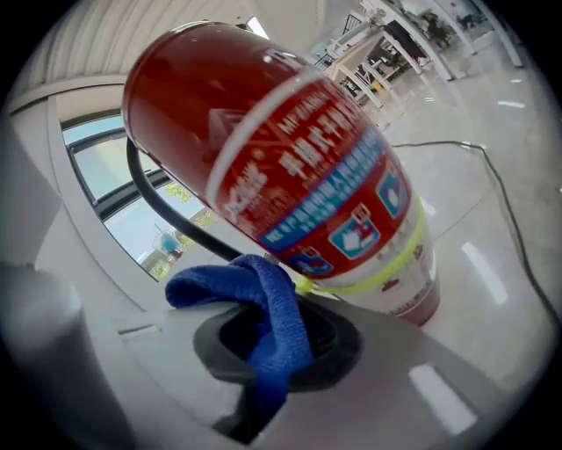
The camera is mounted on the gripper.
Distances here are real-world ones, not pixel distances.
straight-line distance the point at (205, 237) to the point at (205, 240): 0.002 m
the point at (205, 240) camera range: 0.098 m
3D distance between the point at (184, 260) and the point at (192, 203): 0.764 m
closer to viewer the point at (207, 293) vs the point at (184, 260): The point at (207, 293)
depth reading for the point at (187, 205): 0.928 m
more remote of the point at (205, 237) and the point at (211, 213): The point at (211, 213)
the point at (187, 205) ↔ the point at (207, 293) distance: 1.148 m
